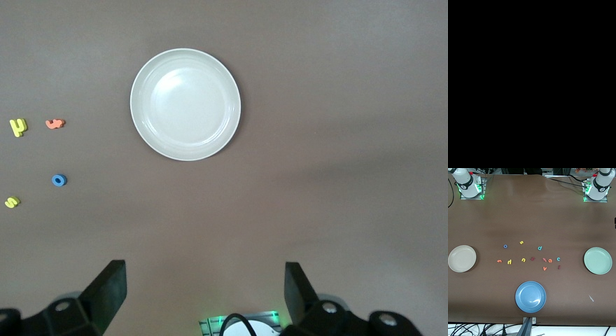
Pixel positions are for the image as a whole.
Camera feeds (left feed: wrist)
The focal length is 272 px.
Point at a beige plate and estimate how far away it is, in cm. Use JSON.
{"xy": [185, 104], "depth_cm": 50.2}
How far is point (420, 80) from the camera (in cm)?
48.8
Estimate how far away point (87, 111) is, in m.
0.51
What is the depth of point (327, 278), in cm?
62.4
